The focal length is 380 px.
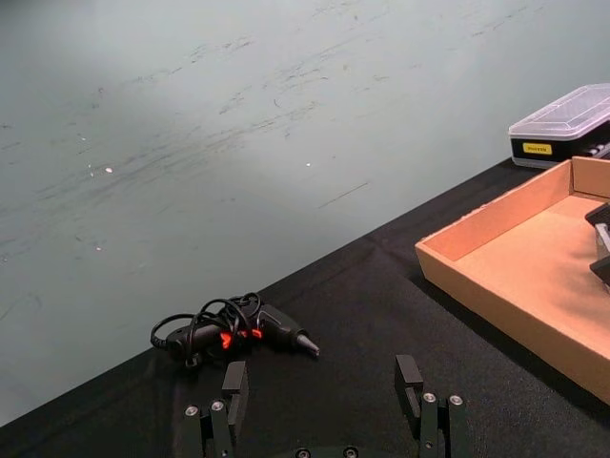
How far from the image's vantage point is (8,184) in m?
0.58

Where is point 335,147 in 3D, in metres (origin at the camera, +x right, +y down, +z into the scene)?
(0.057, -0.146, 0.725)

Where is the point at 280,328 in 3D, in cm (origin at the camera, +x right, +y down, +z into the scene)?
(-2.3, 9.5, 34.0)

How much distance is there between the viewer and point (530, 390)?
0.23m

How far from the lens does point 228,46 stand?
61.6cm

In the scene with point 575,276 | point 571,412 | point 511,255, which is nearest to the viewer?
point 571,412

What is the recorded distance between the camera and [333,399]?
0.28m

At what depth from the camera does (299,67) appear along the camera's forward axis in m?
0.66

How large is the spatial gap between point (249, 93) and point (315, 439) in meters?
0.55

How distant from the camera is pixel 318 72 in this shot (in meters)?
0.67

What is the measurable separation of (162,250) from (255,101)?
0.32 meters

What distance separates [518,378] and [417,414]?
13.4 centimetres

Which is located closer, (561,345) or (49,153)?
(561,345)

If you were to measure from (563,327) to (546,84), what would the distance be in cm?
81.8

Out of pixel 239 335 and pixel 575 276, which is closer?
pixel 575 276

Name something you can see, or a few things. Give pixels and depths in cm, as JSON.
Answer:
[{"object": "box", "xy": [496, 215], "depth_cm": 36.9}]

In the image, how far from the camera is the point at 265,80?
65.0cm

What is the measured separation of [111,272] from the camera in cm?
66.4
